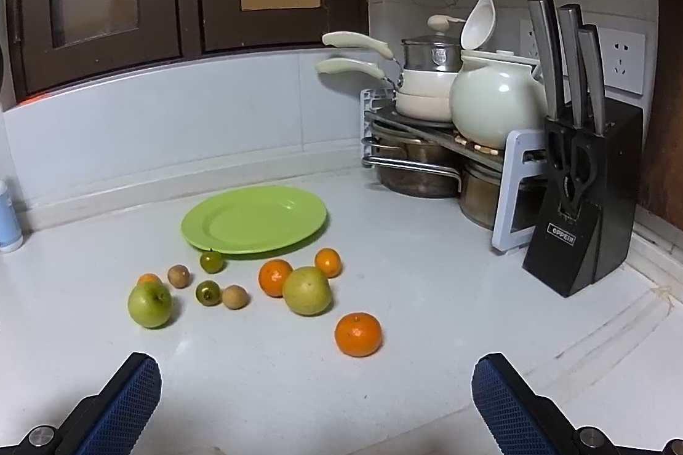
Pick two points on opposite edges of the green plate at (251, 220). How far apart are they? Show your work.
Real size: about 22.0 cm
Edge pixels: (181, 231), (326, 208)
Apparent size = sqrt((326 - 181)^2 + (231 - 208)^2) = 147 px
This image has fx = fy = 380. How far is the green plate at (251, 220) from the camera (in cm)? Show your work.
Distance from the camera = focal length * real size / apparent size = 380 * 22.0 / 147 = 56.9 cm
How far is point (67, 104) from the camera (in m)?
0.56
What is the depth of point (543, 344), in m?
0.33
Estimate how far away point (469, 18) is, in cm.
51.8
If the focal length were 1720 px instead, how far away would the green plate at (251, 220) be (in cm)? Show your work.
Distance from the camera = focal length * real size / apparent size = 1720 * 22.0 / 147 = 257.4 cm
